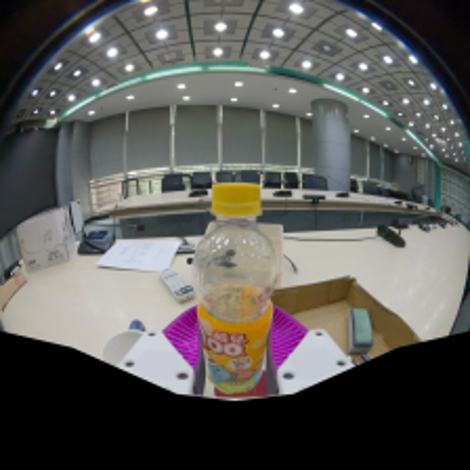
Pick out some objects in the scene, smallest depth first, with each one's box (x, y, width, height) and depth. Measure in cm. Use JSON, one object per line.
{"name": "white cup", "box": [103, 329, 40, 36], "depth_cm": 18.8}
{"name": "green eraser", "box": [348, 308, 25, 44], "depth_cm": 24.3}
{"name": "cardboard box", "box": [273, 277, 147, 82], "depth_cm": 36.0}
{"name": "white remote control", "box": [159, 269, 36, 33], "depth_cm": 39.4}
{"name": "white paper sheet", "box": [97, 239, 83, 32], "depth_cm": 58.9}
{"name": "black office chair", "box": [363, 180, 17, 15], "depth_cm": 300.3}
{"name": "black office chair", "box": [302, 174, 25, 17], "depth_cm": 321.8}
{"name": "black office chair", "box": [162, 174, 23, 19], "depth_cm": 423.9}
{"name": "black office chair", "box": [122, 178, 19, 21], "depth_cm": 456.0}
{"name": "black office chair", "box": [191, 172, 21, 17], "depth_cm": 474.0}
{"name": "black office chair", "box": [216, 170, 19, 13], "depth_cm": 487.3}
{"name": "black office chair", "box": [239, 170, 21, 15], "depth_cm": 505.5}
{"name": "black office chair", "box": [264, 172, 17, 17], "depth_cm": 527.7}
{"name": "black office chair", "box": [283, 172, 15, 17], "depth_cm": 554.1}

